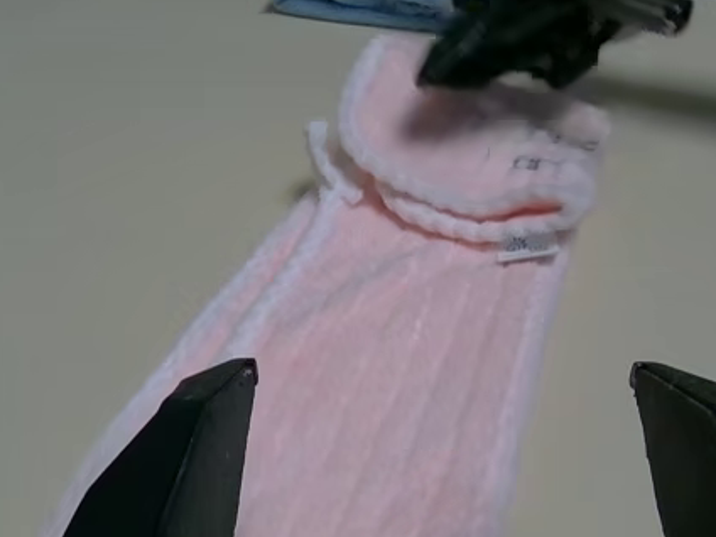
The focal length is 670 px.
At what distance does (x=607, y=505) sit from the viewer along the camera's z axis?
20.1cm

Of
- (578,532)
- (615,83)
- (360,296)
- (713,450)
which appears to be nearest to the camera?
(713,450)

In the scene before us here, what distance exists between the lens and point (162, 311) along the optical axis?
273 mm

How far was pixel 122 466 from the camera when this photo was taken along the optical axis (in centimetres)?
8.3

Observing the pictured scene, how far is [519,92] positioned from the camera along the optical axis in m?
0.390

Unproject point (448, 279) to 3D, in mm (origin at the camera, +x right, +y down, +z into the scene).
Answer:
(38, 5, 276)

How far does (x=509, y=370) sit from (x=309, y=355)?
72 mm

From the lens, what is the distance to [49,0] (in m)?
0.560

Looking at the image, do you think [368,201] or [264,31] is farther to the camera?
[264,31]

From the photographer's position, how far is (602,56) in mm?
461

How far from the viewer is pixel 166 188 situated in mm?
344

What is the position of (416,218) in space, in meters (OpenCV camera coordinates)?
(0.026, -0.022, 0.299)

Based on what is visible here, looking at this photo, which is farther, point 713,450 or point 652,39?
point 652,39

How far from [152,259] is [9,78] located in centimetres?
23.1

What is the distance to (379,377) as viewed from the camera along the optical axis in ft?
0.764

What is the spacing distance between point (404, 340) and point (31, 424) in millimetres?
134

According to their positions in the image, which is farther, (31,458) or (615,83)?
(615,83)

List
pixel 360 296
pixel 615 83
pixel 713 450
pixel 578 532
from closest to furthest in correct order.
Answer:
pixel 713 450, pixel 578 532, pixel 360 296, pixel 615 83

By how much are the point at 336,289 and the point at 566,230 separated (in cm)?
11.3

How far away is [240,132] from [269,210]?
0.262 feet

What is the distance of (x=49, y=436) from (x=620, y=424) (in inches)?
7.70

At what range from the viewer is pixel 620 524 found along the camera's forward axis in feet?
0.642

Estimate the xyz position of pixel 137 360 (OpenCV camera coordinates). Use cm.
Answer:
(-8.3, 3.5, 25.2)
